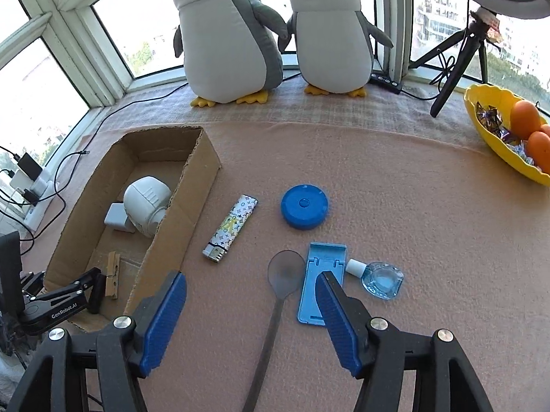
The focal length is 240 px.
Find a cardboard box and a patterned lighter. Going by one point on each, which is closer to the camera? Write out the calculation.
Cardboard box: pixel (180, 155), depth ≈ 33.1 cm
Patterned lighter: pixel (219, 244), depth ≈ 24.9 cm
Depths: 24.9 < 33.1
Answer: patterned lighter
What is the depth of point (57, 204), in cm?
40.3
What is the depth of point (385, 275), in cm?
18.6
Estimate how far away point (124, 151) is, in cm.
33.9
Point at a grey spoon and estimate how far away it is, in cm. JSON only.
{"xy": [287, 267], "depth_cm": 21.8}
